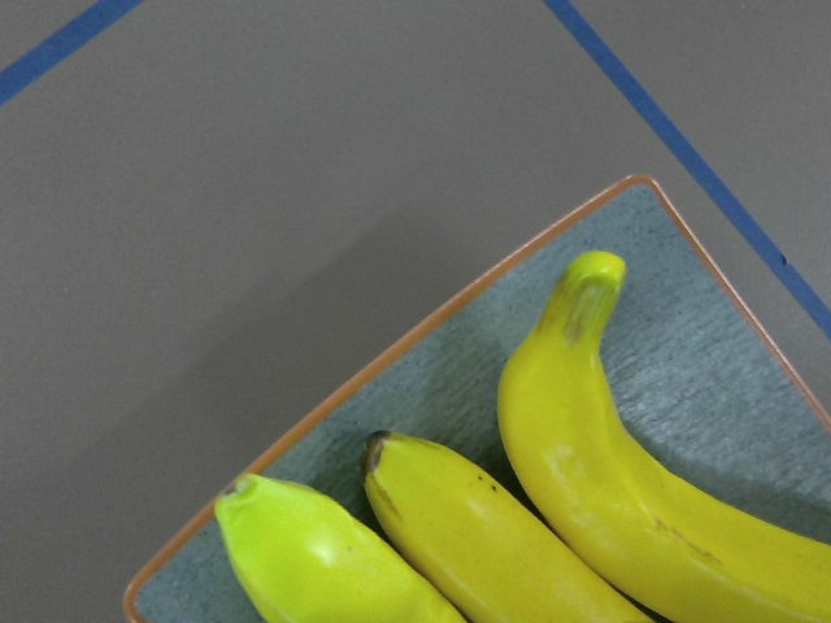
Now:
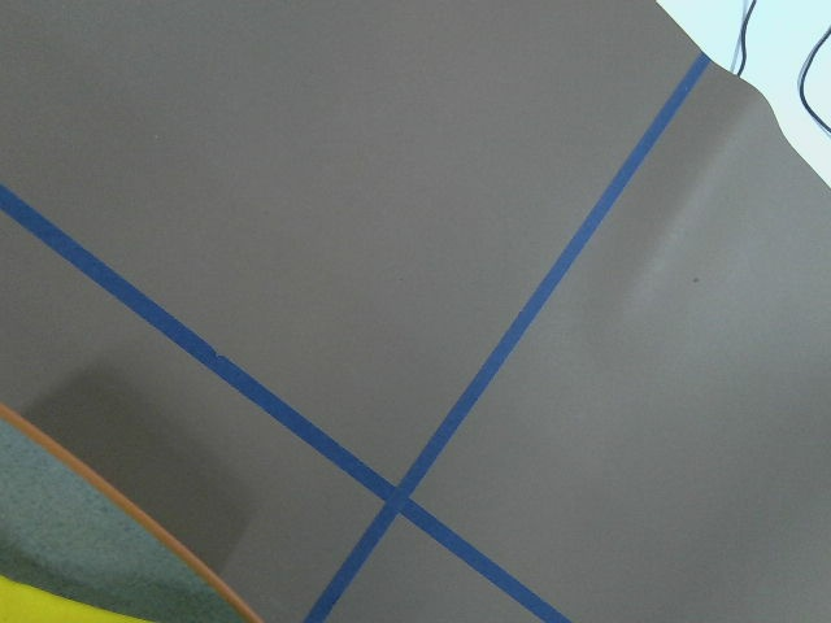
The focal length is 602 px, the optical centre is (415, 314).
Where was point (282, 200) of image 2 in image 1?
out of view
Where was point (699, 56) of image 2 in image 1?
out of view
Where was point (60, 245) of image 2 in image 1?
[649, 110]
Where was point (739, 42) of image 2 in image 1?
out of view
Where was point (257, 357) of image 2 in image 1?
[826, 272]
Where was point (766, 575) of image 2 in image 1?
out of view
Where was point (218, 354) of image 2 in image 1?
[789, 262]
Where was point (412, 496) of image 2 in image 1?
out of view
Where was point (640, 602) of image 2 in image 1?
out of view
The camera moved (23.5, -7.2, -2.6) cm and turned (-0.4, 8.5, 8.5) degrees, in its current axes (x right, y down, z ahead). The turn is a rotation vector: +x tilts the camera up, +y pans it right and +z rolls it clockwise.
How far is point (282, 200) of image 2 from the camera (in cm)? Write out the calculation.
In image 1: out of view, so can't triangulate
Estimated depth ~ 35.0 cm
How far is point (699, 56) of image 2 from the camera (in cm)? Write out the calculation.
In image 1: out of view, so can't triangulate
Estimated depth ~ 45.7 cm
